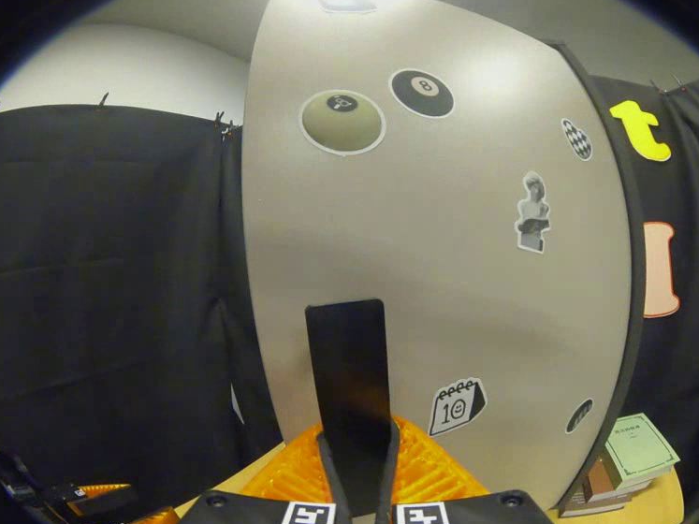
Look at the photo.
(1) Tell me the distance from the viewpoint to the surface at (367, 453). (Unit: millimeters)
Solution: 110
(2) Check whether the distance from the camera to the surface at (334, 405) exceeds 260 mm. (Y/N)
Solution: N
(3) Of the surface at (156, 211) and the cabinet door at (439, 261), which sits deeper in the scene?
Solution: surface at (156, 211)
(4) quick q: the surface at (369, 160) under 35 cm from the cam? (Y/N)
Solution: Y
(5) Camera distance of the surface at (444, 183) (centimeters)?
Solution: 16.3
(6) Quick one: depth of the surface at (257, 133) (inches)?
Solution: 5.5
